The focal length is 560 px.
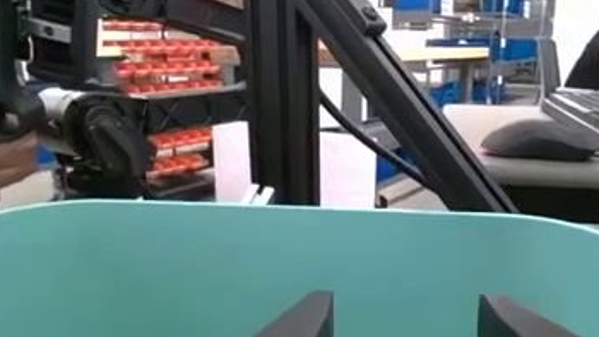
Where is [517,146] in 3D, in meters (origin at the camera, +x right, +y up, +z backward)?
(0.235, 0.024, -0.579)

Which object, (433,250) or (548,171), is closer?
(433,250)

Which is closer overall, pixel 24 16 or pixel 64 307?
pixel 64 307

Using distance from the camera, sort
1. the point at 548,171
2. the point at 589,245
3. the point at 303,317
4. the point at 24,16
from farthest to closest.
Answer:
the point at 548,171
the point at 24,16
the point at 589,245
the point at 303,317

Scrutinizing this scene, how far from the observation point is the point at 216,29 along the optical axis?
1.901ft

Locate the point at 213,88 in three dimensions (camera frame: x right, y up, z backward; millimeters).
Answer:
(-85, 80, -581)

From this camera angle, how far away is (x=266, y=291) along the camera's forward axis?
25.1 centimetres

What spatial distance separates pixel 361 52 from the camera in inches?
11.32

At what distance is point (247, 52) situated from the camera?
0.33 metres

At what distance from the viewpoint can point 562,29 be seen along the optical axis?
4450mm

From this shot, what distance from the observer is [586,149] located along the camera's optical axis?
55.6 cm

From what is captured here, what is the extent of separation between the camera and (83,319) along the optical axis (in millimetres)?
263

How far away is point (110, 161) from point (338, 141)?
226 mm

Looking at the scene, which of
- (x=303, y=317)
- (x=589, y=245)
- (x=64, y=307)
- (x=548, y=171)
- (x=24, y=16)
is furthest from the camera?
(x=548, y=171)

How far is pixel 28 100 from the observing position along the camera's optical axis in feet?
1.23

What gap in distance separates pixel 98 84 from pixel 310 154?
22.7 centimetres

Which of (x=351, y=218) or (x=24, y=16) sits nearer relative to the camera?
(x=351, y=218)

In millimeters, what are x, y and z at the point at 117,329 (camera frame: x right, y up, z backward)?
(-86, -77, -267)

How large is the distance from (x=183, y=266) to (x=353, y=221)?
82 mm

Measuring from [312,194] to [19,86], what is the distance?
19.4 cm

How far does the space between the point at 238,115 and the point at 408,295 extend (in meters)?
0.38

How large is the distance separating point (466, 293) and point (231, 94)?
39.5 centimetres

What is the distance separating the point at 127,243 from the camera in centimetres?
26.3
